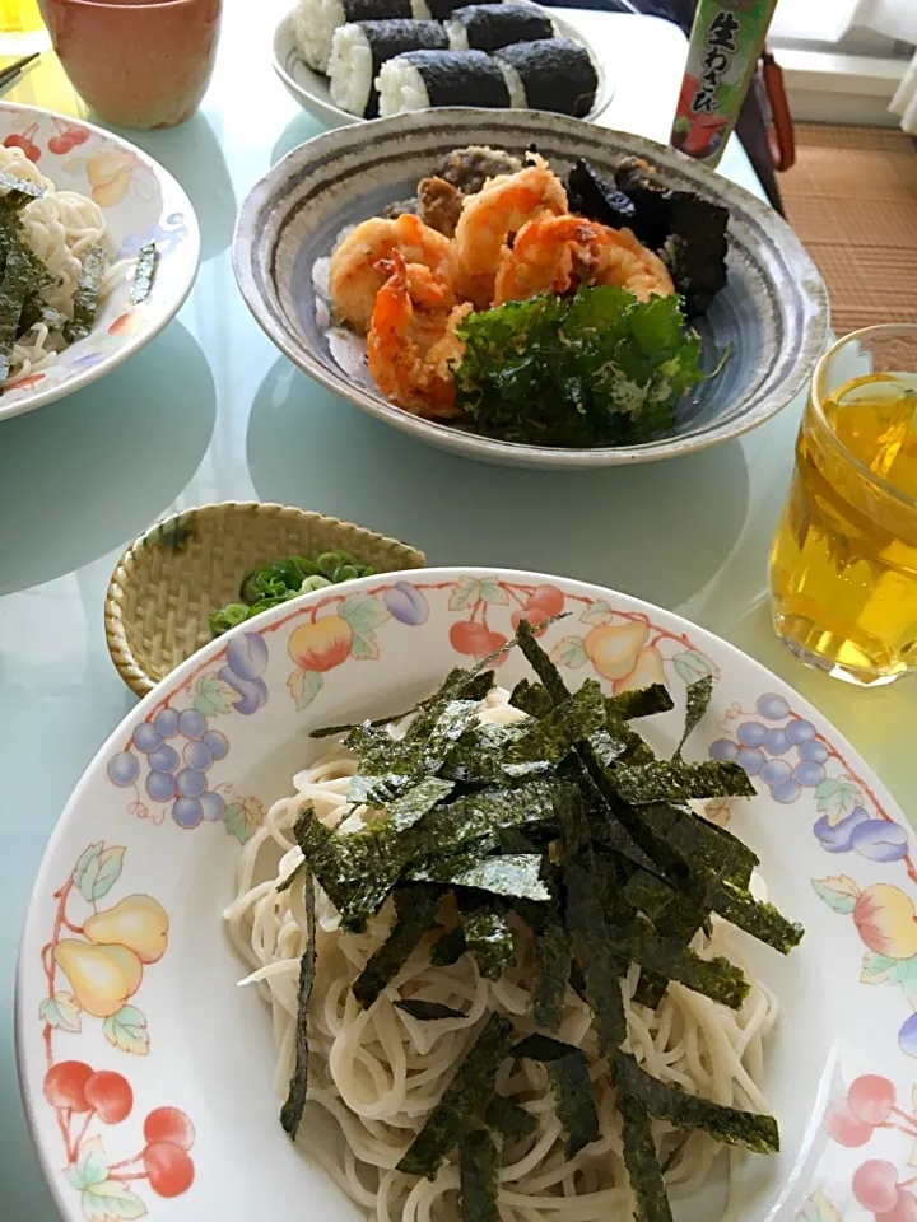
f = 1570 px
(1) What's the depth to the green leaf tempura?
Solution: 0.621 metres
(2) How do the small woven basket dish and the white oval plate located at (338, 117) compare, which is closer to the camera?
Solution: the small woven basket dish
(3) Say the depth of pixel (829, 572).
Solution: 0.565 metres
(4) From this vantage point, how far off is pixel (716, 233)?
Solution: 0.695 metres
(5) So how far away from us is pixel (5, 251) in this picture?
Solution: 0.630 metres
